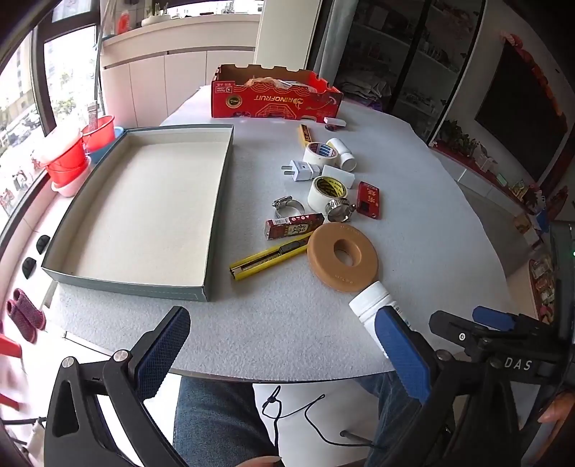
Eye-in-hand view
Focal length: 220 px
### So how far away from us is the red fruit carton located at column 275, row 97 in this picture?
Roughly 39.8cm.

### Is pixel column 298, row 390 nearer the camera than the white pill bottle located at column 370, row 300, or is it the reverse?
The closer one is the white pill bottle located at column 370, row 300.

### The white plug located at column 300, row 171 vs the yellow utility knife located at column 270, row 259, which is nearer the lens?
That's the yellow utility knife.

### Roughly how far is the white pill bottle located at column 370, row 300 from pixel column 289, row 323 in the actual scene?
My estimate is 8.1cm.

### How far is it from the red fruit carton located at column 275, row 97 over to the empty grey-green tray located at column 216, row 200?
Close to 31.6cm.

